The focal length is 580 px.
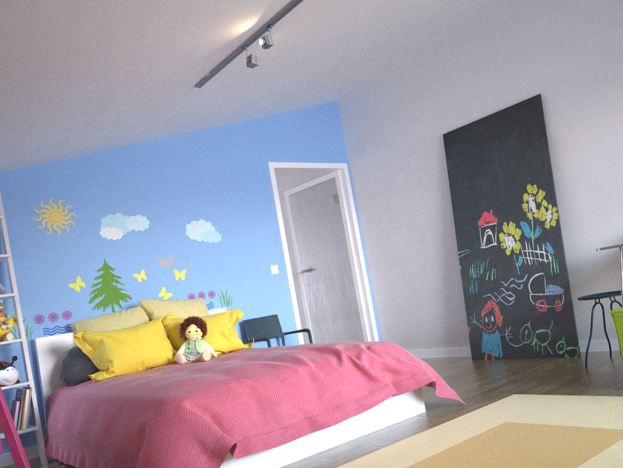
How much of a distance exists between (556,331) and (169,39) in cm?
341

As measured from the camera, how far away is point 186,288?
16.0ft

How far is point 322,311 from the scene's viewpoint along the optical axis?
6624 millimetres

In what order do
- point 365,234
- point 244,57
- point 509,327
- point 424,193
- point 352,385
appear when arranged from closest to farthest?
point 352,385
point 244,57
point 509,327
point 424,193
point 365,234

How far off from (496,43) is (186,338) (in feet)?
11.2

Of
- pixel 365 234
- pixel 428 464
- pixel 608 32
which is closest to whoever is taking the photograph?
pixel 428 464

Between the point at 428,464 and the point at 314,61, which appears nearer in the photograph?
the point at 428,464

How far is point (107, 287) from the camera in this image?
448cm

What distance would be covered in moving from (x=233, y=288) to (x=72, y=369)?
1.66 meters

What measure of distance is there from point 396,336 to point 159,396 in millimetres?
3719

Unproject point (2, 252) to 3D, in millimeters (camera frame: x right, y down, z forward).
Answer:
(-2177, 130, 4079)

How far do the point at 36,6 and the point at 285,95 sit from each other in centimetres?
315

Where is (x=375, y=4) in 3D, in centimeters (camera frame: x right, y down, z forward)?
(38, -137, 358)

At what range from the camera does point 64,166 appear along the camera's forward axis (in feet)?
14.7

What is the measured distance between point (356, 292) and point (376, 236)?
0.64 m

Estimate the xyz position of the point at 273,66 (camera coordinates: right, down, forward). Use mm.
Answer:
(-261, -1158, 4102)

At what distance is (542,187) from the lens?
4556 mm

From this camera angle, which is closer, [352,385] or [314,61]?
[352,385]

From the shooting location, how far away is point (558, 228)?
14.6 ft

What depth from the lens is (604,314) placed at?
396 centimetres

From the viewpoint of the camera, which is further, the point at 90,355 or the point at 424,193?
the point at 424,193

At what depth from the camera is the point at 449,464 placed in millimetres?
2282

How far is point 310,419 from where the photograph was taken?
9.02ft
